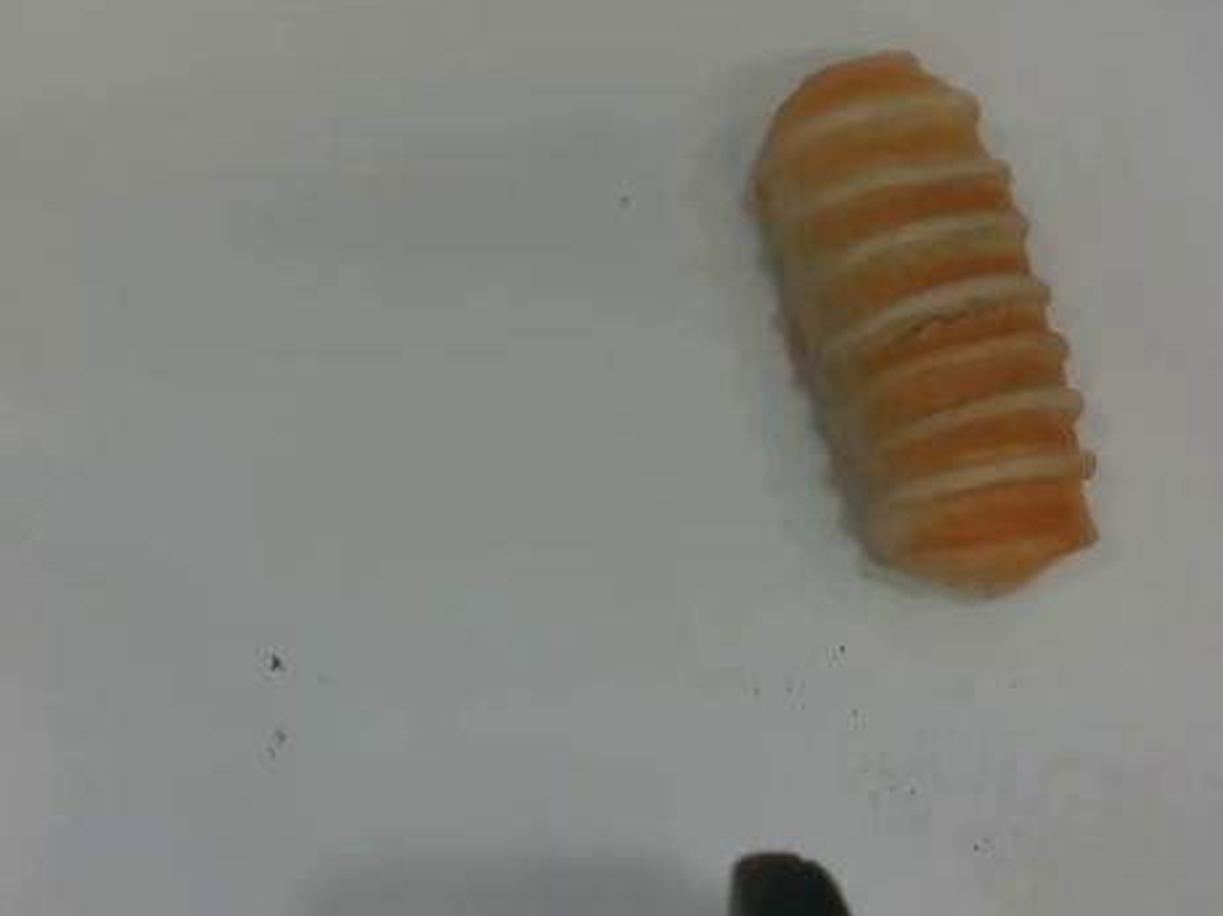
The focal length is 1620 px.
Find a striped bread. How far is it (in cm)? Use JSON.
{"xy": [917, 305], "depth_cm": 41.4}
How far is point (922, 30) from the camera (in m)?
0.476
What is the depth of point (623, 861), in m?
0.427
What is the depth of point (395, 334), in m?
0.459
